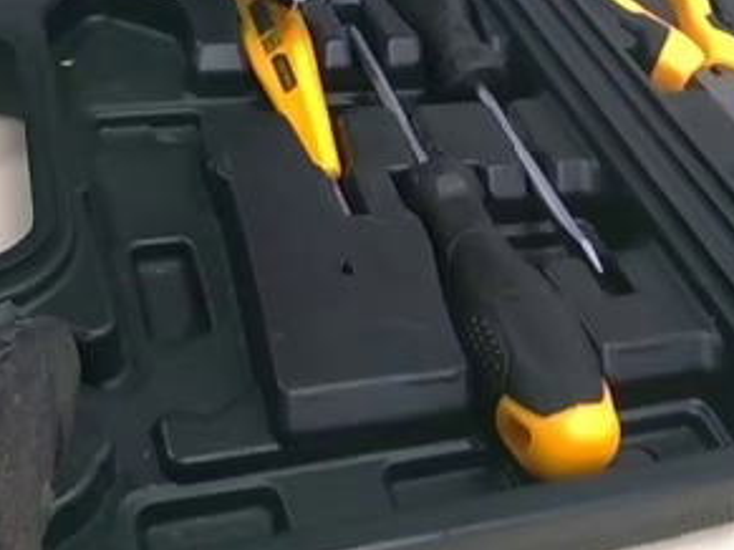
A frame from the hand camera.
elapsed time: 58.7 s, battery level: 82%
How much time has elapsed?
The elapsed time is 58.7 seconds.
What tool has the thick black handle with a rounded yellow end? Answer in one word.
Screwdriver
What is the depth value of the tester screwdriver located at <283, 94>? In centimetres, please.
26.3 centimetres
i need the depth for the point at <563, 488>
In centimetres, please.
18.0 centimetres
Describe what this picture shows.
A dark molded tool case holds screwdrivers and other black and yellow tools in fitted slots.
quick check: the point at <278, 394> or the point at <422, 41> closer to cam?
the point at <278, 394>
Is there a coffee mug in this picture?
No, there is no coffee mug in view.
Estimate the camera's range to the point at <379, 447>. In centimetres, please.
19.8 centimetres
